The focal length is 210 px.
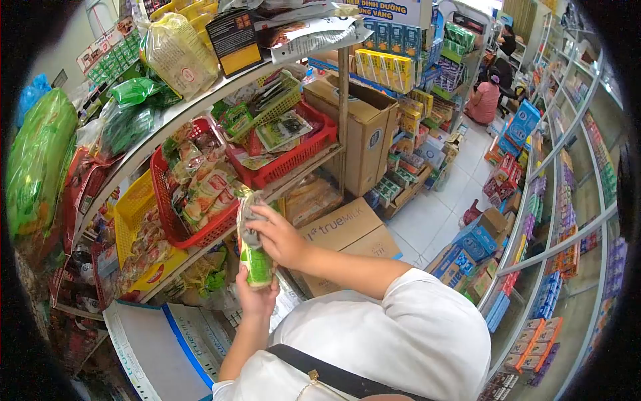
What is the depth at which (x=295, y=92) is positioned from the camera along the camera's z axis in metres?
0.632

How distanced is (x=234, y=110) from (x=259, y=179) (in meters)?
0.293

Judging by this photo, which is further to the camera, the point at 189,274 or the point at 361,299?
the point at 189,274

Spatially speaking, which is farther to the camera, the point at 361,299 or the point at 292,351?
the point at 361,299

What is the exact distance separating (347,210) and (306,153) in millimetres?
364

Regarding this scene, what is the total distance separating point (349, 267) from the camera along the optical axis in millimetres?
358

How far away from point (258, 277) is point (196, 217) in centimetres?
26.0

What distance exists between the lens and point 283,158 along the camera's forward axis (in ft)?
1.886

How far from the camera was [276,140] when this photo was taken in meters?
0.585

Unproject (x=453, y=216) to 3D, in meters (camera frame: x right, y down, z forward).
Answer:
(1.156, 0.225, 1.530)

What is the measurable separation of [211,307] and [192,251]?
53.0 centimetres

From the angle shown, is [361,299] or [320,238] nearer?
[361,299]

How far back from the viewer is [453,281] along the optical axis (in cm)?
109.2

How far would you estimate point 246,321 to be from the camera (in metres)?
0.307

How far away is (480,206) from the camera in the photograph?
5.135 feet

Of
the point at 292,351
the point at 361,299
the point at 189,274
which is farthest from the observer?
the point at 189,274

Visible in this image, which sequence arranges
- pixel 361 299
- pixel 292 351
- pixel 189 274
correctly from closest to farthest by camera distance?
1. pixel 292 351
2. pixel 361 299
3. pixel 189 274

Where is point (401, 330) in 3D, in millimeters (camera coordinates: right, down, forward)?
(90, 156, 178)

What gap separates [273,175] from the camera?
593 millimetres

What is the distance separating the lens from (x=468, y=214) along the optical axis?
1.493m

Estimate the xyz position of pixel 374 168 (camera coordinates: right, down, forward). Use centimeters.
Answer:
(21.9, -9.1, 83.6)

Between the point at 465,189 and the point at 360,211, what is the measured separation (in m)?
1.451

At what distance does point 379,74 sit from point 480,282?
47.23 inches
